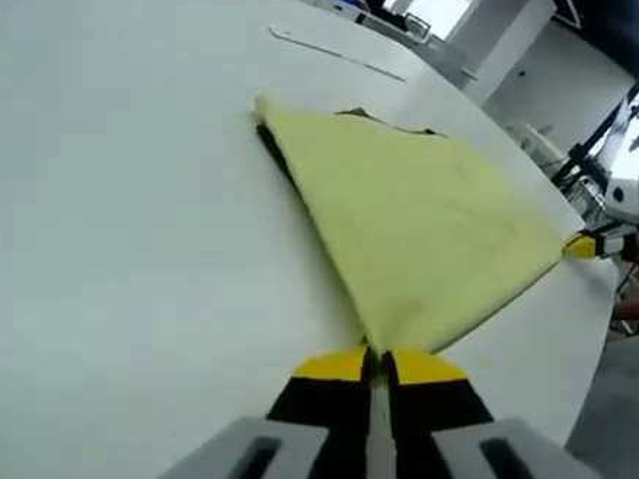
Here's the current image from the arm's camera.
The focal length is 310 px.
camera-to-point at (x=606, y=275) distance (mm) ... 391
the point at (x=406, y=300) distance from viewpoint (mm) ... 151
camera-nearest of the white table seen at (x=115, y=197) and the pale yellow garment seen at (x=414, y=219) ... white table
